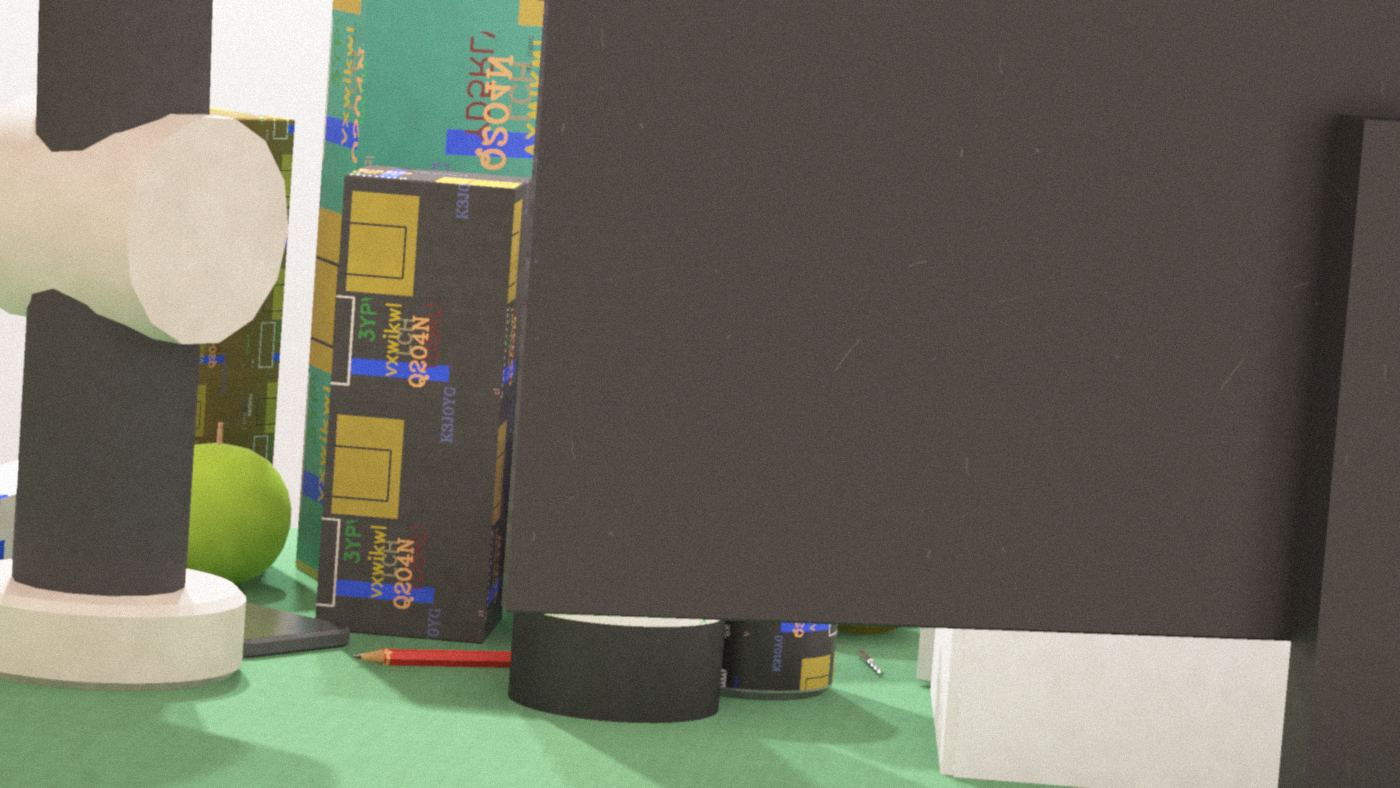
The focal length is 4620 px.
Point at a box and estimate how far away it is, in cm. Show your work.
Position in the image: (422, 402)
Opposite edges: (407, 637), (438, 171)
Span in the image = √((438 − 407)² + (637 − 171)²) = 467 px
Physical span ≈ 20.6 cm
Distance = focal length × physical span / span in the image = 4620 × 20.6 / 467 = 203.8 cm
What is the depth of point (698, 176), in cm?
154.4
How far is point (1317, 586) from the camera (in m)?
1.588
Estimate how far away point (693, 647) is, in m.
1.888
